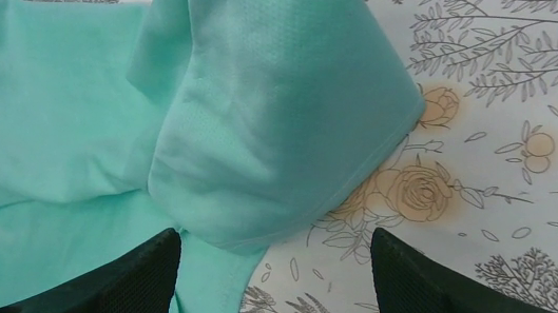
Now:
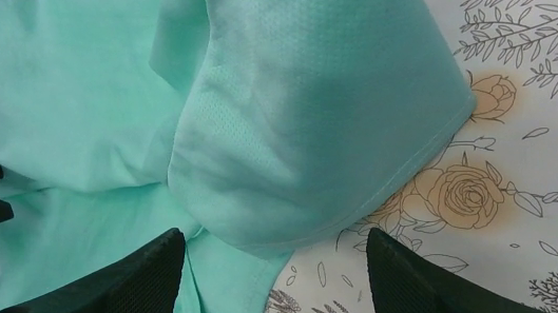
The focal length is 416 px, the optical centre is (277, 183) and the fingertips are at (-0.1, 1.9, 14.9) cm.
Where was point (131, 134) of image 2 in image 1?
[109, 144]
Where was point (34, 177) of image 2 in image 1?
[6, 191]
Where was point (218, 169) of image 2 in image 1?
[200, 172]
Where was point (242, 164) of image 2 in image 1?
[222, 166]
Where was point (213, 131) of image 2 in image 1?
[195, 137]
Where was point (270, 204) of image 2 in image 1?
[248, 202]
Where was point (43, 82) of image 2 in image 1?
[14, 96]
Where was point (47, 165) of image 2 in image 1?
[21, 179]
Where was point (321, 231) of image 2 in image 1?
[295, 223]
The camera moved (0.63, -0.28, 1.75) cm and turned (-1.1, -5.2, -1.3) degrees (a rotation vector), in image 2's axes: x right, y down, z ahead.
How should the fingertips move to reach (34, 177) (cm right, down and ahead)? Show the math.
Same point in image 1: (6, 191)
Lens distortion: small
Without the rotation = (6, 191) rotated by (1.1, 5.2, 1.3) degrees = (57, 177)
Shift in x = 57 - 34 = 23 px
Pixels from centre = 57 - 277 = -220 px
Depth = (focal length * move right - pixels from centre * move ahead) / shift = (416 * 0.63 - (-220) * 1.75) / 23 = (262.08 - (-385)) / 23 = 647.08 / 23 = 28.1 cm
Right of the camera ~ -16.6 cm
Down from the camera ~ -0.4 cm
From the fingertips = (right, down, depth) - fingertips = (-16.6, -0.4, 28.1) - (-0.1, 1.9, 14.9) = (-16.5, -2.3, 13.2) cm
Would closing now pinch that exact spot? no
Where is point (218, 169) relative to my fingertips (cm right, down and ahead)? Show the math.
Same point in image 1: (200, 172)
Lens distortion: small
Without the rotation = (200, 172) rotated by (1.1, 5.2, 1.3) degrees = (239, 163)
Shift in x = 239 - 218 = 21 px
Pixels from centre = 239 - 277 = -38 px
Depth = (focal length * move right - pixels from centre * move ahead) / shift = (416 * 0.63 - (-38) * 1.75) / 21 = (262.08 - (-66.5)) / 21 = 328.58 / 21 = 15.6 cm
Right of the camera = (x - centre x) * depth / focal length = (218 - 277) * 15.6 / 416 = -2.2 cm
Down from the camera = (y - centre y) * depth / focal length = (169 - 183) * 15.6 / 416 = -0.5 cm
From the fingertips = (right, down, depth) - fingertips = (-2.2, -0.5, 15.6) - (-0.1, 1.9, 14.9) = (-2.1, -2.4, 0.7) cm
Would closing now pinch that exact spot? no
